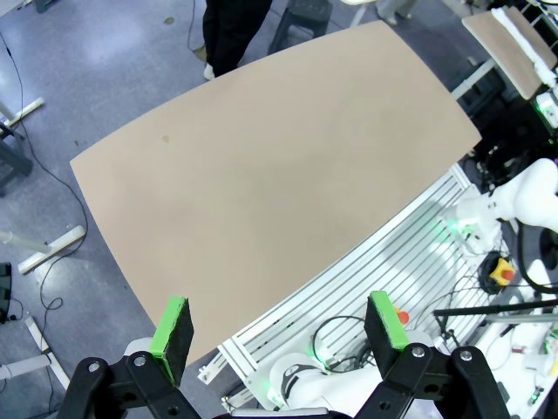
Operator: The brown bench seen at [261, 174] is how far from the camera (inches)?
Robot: 31.0 in
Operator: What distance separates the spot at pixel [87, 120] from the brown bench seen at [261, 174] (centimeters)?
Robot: 152.0 cm
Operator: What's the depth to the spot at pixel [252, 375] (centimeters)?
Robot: 78.8 cm
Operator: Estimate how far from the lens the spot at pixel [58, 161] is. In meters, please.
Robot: 1.569 m
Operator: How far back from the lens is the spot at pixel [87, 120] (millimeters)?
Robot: 1661 mm
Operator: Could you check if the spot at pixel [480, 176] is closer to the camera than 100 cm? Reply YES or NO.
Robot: NO
